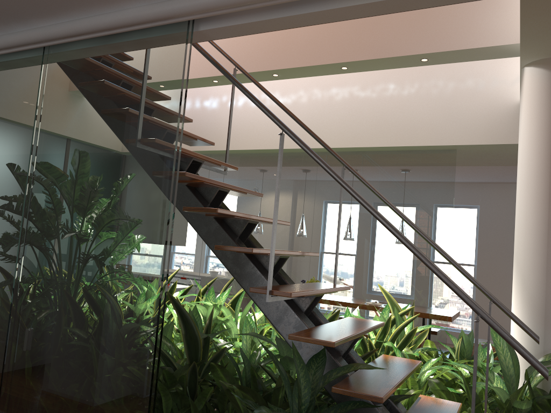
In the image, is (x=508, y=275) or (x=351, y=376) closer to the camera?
(x=351, y=376)

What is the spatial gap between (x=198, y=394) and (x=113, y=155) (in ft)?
3.96

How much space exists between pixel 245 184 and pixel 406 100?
5.64 ft

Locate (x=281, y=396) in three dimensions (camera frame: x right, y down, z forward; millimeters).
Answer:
(27, 914, 2293)

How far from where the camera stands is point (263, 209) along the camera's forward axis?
4.59m

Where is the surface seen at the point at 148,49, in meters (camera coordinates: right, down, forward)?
(-0.56, -0.70, 2.11)

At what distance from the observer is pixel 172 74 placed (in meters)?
2.03

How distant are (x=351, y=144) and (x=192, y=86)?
148 centimetres

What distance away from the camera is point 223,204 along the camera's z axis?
2726mm

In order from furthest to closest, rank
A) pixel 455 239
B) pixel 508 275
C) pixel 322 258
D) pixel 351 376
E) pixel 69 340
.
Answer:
1. pixel 455 239
2. pixel 508 275
3. pixel 322 258
4. pixel 69 340
5. pixel 351 376

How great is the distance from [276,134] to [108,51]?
2.36 metres

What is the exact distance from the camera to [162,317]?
6.43 ft

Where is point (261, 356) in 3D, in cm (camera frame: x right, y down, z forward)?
(-8, 91, 289)

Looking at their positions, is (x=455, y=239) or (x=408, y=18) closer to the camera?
(x=408, y=18)

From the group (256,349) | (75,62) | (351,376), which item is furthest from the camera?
(256,349)

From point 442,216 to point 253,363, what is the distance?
2.07 metres

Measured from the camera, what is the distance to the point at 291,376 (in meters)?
2.57

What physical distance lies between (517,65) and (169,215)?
2971 millimetres

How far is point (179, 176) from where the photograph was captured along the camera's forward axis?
7.46ft

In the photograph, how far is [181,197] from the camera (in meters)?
2.57

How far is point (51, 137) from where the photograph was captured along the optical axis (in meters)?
2.34

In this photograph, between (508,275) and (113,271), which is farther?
(508,275)

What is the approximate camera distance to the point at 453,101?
12.3 feet
